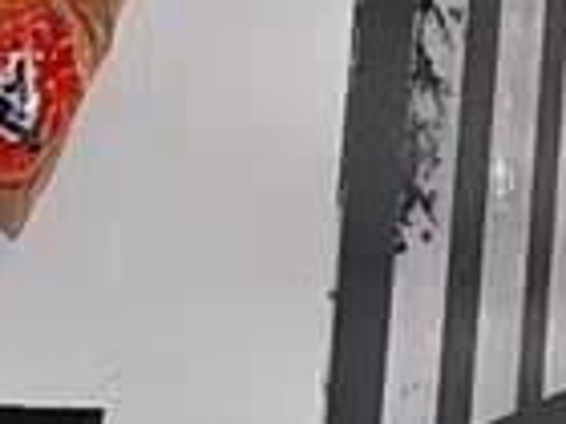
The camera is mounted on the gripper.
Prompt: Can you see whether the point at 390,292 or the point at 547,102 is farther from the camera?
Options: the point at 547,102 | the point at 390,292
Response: the point at 547,102

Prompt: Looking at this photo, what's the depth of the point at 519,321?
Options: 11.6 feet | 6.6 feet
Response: 11.6 feet

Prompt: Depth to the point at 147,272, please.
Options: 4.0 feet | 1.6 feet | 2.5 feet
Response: 1.6 feet

